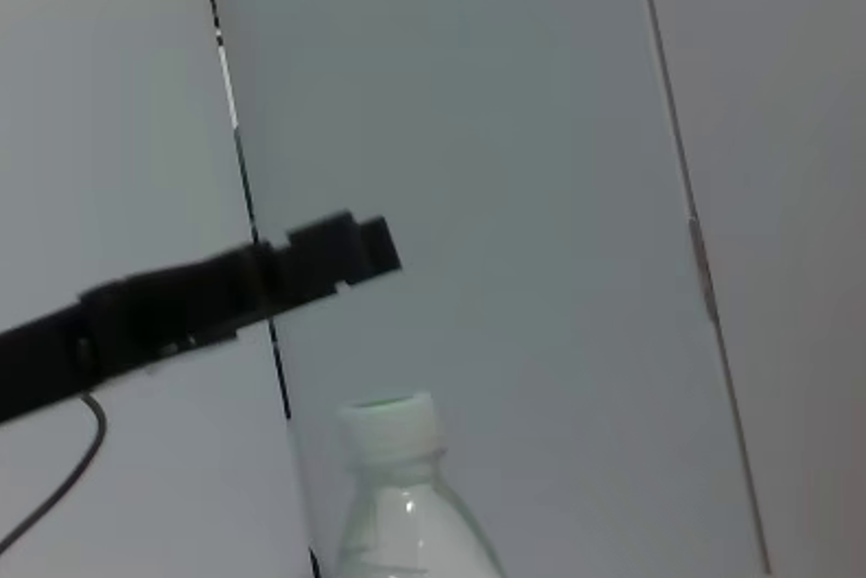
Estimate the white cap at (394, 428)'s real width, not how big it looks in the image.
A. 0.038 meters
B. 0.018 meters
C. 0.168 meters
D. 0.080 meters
B.
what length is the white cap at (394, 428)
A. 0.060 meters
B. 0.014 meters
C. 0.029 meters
C.
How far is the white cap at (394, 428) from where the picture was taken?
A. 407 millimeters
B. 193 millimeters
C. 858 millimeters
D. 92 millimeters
A.
